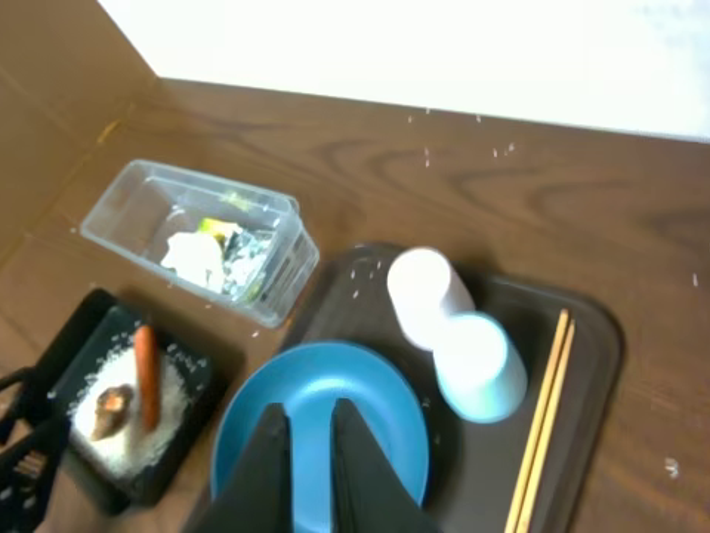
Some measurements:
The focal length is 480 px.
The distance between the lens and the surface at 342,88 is 697 mm.
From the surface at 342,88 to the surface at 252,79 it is 196 mm.
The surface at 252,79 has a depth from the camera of 800 mm.
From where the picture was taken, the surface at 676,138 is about 498 mm away.
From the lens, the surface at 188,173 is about 596 mm away.
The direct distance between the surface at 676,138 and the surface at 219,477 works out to 554 mm.
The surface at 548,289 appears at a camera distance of 462 mm.
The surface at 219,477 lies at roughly 443 mm from the camera.
